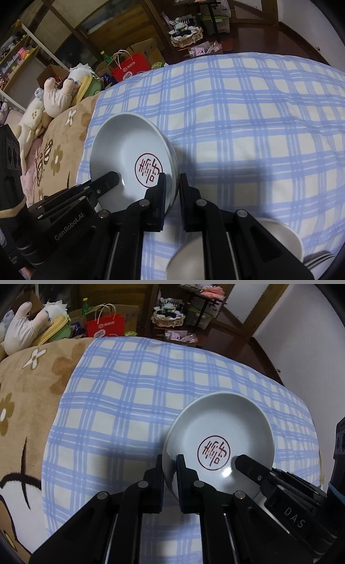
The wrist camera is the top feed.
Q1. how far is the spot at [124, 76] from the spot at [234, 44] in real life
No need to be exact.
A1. 39 inches

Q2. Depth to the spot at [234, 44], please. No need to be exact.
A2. 34 inches

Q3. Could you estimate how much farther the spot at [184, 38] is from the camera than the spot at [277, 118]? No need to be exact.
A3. 25 inches

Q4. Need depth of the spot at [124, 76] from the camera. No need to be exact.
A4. 29 inches

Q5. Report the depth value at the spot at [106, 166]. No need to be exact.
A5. 6 inches

